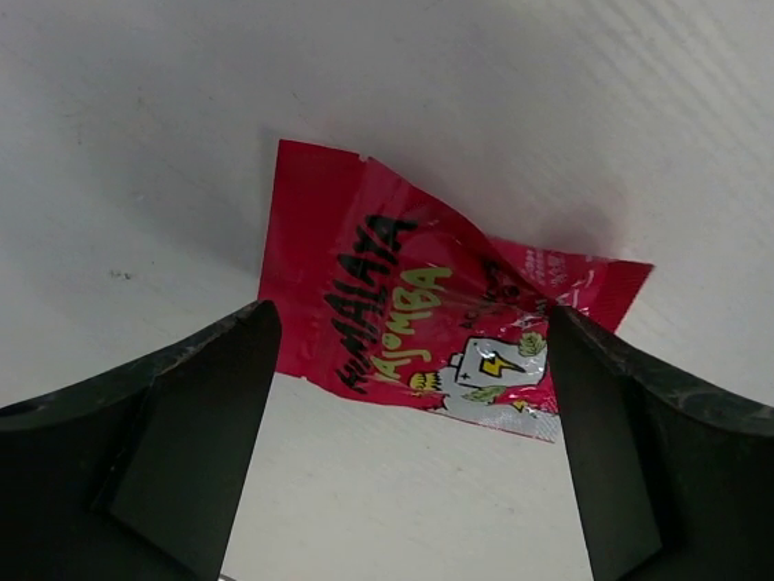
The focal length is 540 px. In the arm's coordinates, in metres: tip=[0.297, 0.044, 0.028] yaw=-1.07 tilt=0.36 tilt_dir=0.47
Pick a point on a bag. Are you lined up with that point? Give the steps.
Bag: pixel (407, 309)
Spot straight below the gripper: (410, 308)
Offset right in the picture: about 0.000 m
Offset up in the picture: about -0.001 m
Picture right, in the arm's axes = (cos(yaw), sin(yaw)) = (cos(-1.07), sin(-1.07)) = (0.480, -0.877)
Picture up, in the arm's axes = (-sin(yaw), cos(yaw)) = (0.877, 0.480)
Move = offset right * picture right + offset up * picture up = 0.000 * (0.480, -0.877) + (-0.001) * (0.877, 0.480) = (-0.001, 0.000) m
Target = tip + move = (0.297, 0.044) + (-0.001, 0.000) = (0.296, 0.044) m
Length of the move = sqrt((-0.001)^2 + 0.000^2) = 0.001 m
Lined up (within 0.02 m)? 0.001 < 0.02, so yes
